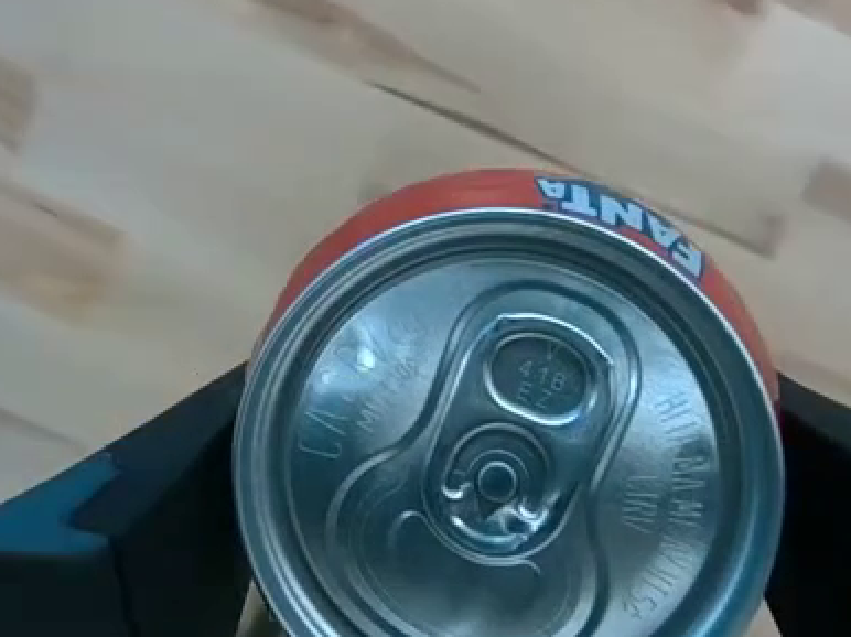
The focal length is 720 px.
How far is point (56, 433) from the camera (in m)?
0.291
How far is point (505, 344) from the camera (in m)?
0.071
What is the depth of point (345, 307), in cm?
7.2
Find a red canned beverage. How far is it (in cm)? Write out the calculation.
Location: (512, 461)
Edges: (241, 420), (774, 420)
Apparent span = 774 − 241 = 533 px
Real span ≈ 5.2 cm
Distance = focal length × real span / apparent span = 720 × 5.2 / 533 = 7.0 cm
